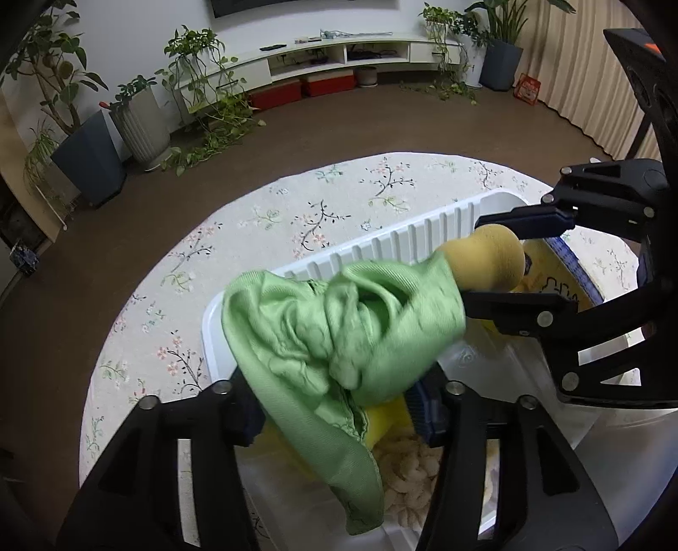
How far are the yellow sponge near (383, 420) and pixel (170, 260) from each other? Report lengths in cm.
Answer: About 22.1 centimetres.
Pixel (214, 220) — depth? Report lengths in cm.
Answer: About 23.1 centimetres.
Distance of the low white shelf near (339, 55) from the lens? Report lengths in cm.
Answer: About 126.6 centimetres.
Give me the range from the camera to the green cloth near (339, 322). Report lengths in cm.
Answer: About 8.2 centimetres.
